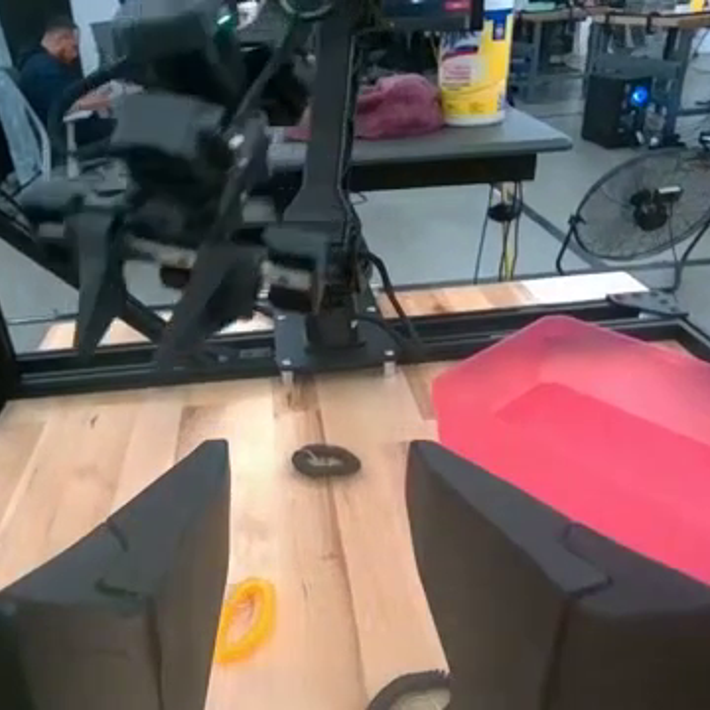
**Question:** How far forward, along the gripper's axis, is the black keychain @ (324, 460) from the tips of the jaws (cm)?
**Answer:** approx. 39.0 cm

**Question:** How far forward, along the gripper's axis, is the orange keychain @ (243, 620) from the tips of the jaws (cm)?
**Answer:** approx. 24.0 cm

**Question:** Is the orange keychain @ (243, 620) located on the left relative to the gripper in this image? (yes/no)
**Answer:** yes

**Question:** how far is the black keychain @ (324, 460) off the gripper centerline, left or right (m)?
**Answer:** right by 0.042 m

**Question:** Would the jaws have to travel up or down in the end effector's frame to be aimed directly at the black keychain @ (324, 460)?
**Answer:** down

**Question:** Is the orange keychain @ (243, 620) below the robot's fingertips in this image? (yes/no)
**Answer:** yes

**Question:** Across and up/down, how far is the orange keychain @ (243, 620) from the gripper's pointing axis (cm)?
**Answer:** left by 2.3 cm and down by 25.5 cm

